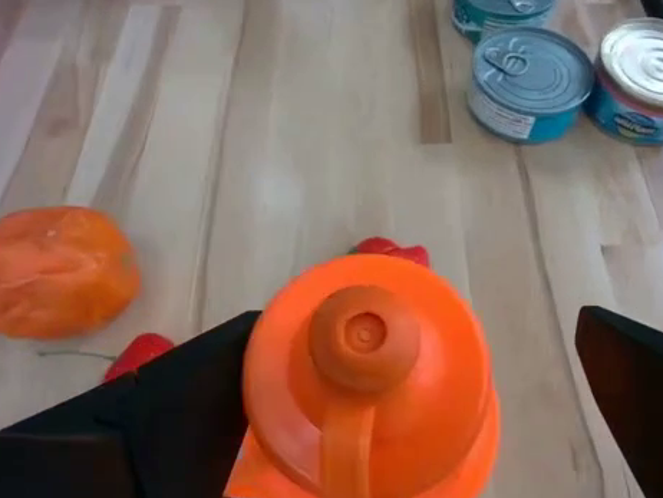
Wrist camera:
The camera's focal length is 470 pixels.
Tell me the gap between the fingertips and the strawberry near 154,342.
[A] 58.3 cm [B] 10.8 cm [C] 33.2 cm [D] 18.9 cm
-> D
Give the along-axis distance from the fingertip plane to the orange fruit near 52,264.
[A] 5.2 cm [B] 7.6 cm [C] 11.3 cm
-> C
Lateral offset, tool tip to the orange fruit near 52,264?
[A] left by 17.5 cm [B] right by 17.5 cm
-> A
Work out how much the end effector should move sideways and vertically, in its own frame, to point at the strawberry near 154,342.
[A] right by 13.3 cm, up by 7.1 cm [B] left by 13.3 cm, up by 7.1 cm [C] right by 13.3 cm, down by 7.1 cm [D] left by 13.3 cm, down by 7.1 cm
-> D
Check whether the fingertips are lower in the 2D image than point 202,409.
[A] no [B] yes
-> A
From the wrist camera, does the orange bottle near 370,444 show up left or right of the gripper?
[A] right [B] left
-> B
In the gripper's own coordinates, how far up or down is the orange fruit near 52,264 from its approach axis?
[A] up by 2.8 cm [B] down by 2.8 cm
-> B
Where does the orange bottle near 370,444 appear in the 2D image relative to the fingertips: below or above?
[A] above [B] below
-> B
